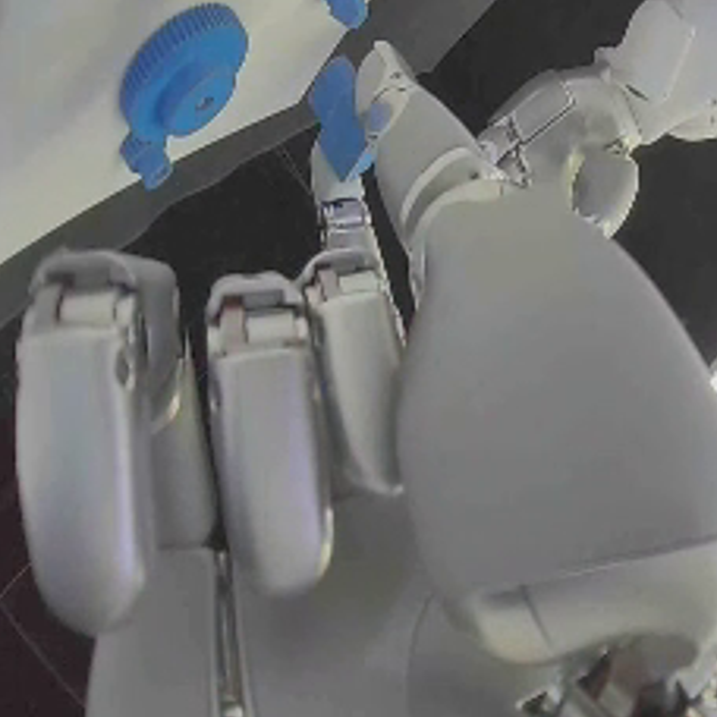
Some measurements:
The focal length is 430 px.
Q: is the gear near (190,61) behind pixel (95,224) depth-wise
Return a boolean.
A: False
Q: How far away does pixel (117,1) sit from the point where this was shot (cm)? Just the number.
A: 10.9
Q: camera to pixel (161,92) distance pls
Use cm. Just the number.
A: 15.1
Q: Report the depth value at pixel (259,209). Use cm. Just the number.
A: 79.9
Q: I need to know: is pixel (300,67) over 50 cm from the camera? Return a boolean.
A: False
Q: Depth estimate for pixel (338,42), please. Use cm. Just the number.
A: 27.8
Q: From where this photo was taken, how far away is pixel (278,45) (cm)? Just the number.
A: 22.1
